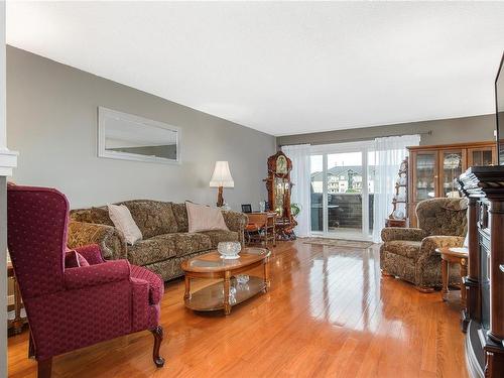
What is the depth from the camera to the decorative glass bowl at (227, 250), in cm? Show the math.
Edges: (217, 250), (241, 250)
Actual size across the view ≈ 22.8 cm
Size in pixels = 241 − 217 = 24 px
Focal length ≈ 300 px
Depth = focal length × actual size / size in pixels = 300 × 22.8 / 24 = 285.0 cm
